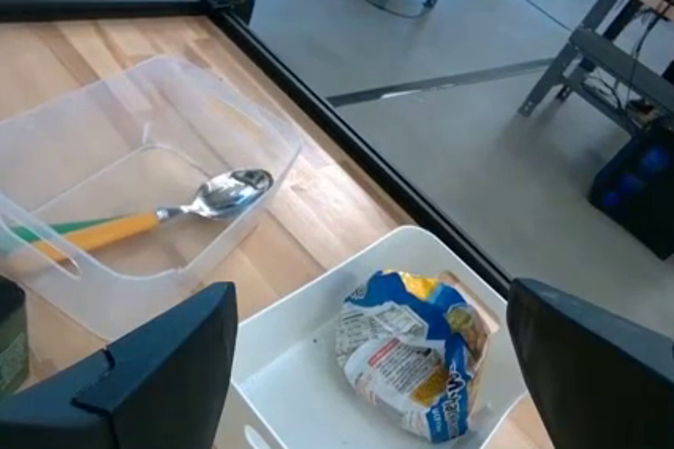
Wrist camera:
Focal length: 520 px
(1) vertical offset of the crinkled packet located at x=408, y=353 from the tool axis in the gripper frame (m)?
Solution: 0.128 m down.
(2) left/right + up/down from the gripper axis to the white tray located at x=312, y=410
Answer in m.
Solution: 0.027 m left, then 0.180 m down.
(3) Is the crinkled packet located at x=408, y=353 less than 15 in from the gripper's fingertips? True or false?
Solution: True.
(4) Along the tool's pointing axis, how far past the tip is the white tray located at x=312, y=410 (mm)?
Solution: Approximately 178 mm.
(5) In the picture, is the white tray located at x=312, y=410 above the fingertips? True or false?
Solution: False.
